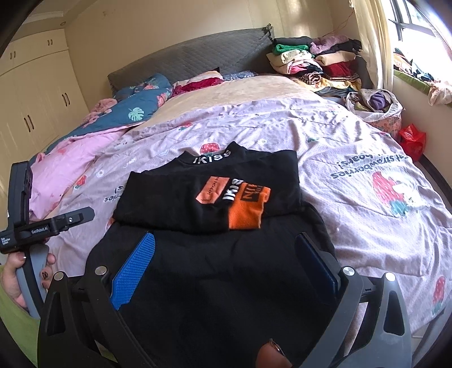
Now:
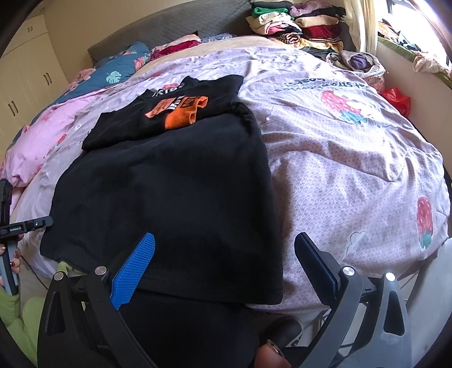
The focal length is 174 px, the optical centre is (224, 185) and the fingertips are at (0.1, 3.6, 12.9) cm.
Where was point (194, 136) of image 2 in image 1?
[270, 250]
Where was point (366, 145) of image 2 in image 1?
[408, 242]
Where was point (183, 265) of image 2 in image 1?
out of view
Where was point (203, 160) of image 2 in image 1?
[287, 287]
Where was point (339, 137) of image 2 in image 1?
[391, 240]
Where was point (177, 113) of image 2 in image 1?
[240, 209]
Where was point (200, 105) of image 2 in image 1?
[265, 199]
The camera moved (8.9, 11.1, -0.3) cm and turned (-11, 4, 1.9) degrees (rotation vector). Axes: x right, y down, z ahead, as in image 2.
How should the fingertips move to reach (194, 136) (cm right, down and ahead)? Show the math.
In image 1: (270, 250)
Lens distortion: too large to triangulate
Depth by eye ~ 22.6 cm
Right of the camera ~ -4.0 cm
Down from the camera ~ -6.6 cm
From the fingertips = (right, down, depth) - fingertips = (-4.0, -6.6, 22.6) - (0.1, 3.6, 12.9) = (-4.1, -10.2, 9.7) cm
Between the fingers? no
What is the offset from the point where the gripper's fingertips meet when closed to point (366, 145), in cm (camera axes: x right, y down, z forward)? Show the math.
In image 1: (408, 242)
Lens distortion: too large to triangulate
Depth by eye ~ 18.6 cm
Right of the camera ~ 20.9 cm
Down from the camera ~ -5.9 cm
From the fingertips = (right, down, depth) - fingertips = (20.9, -5.9, 18.6) - (0.1, 3.6, 12.9) = (20.8, -9.5, 5.7) cm
Between the fingers? no
